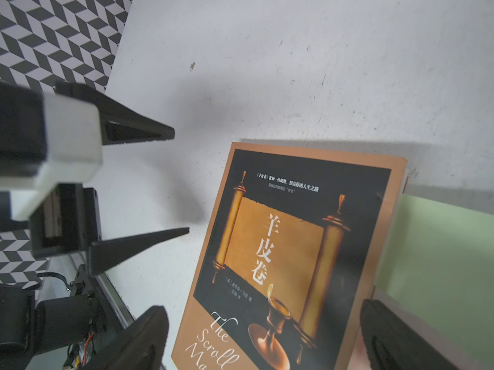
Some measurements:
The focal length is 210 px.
The green sticky note at <467, 256> is located 11.6 cm from the end effector's fingertips.
